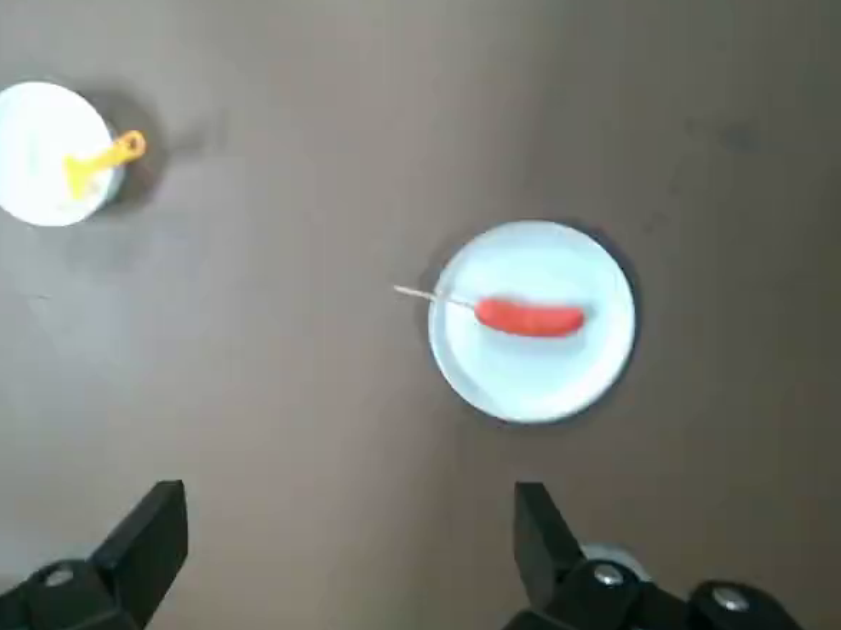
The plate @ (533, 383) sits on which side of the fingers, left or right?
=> right
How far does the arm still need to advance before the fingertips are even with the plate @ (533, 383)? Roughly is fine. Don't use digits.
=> thirty-six centimetres
